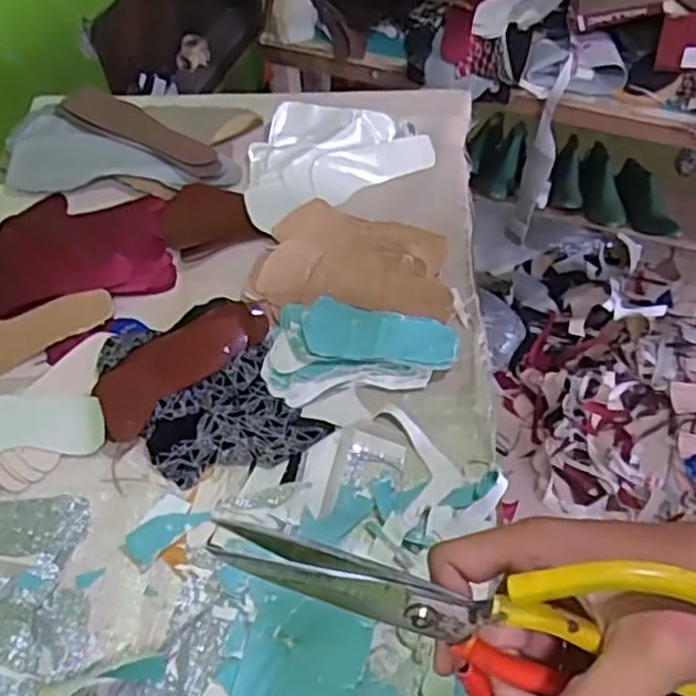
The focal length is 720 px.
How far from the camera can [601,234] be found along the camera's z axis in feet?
5.972

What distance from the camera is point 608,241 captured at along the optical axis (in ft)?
5.946

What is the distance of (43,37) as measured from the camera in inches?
48.85

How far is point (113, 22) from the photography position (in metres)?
1.449

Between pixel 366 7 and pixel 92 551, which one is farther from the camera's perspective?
pixel 366 7

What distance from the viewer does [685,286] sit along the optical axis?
175.7cm

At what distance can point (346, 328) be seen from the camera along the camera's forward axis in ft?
2.511

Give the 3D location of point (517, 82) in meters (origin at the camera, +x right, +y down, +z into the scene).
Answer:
(0.276, -0.433, 1.172)

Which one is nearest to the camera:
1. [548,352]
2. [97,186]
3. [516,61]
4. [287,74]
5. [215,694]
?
[215,694]

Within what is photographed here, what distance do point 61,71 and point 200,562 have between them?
39.54 inches

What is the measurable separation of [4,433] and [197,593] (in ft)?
0.839

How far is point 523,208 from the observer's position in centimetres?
142.6

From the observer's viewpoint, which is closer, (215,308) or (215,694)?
(215,694)

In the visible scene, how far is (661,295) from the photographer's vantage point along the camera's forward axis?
1.755 meters

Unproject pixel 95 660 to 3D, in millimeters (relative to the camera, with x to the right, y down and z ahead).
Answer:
(-216, 267, 615)

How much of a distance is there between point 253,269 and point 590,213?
991 millimetres

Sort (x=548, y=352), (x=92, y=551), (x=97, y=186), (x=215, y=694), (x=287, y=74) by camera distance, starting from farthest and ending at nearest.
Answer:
1. (x=548, y=352)
2. (x=287, y=74)
3. (x=97, y=186)
4. (x=92, y=551)
5. (x=215, y=694)

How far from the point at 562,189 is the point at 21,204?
109.8 cm

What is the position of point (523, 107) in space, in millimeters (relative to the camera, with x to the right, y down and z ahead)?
(297, -407, 1217)

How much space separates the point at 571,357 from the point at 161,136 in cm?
108.7

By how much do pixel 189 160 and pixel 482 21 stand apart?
1.859 ft

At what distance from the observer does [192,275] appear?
2.775ft

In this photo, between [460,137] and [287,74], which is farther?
[287,74]
